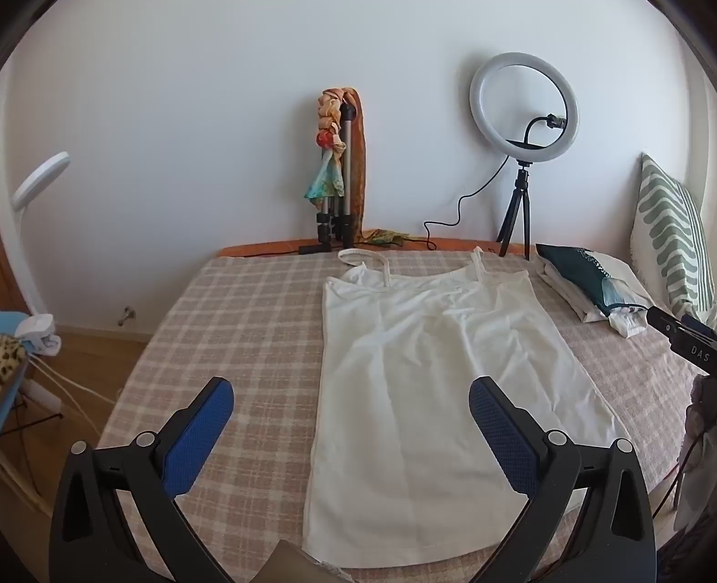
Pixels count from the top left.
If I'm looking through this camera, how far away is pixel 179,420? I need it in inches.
2.7 in.
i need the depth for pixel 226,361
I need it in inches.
12.6 in.
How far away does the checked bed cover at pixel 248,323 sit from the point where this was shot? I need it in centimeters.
38.4 cm.
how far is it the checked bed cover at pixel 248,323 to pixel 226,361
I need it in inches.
3.1 in.
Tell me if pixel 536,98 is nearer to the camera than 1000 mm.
Yes.
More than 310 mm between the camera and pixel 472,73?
Yes.
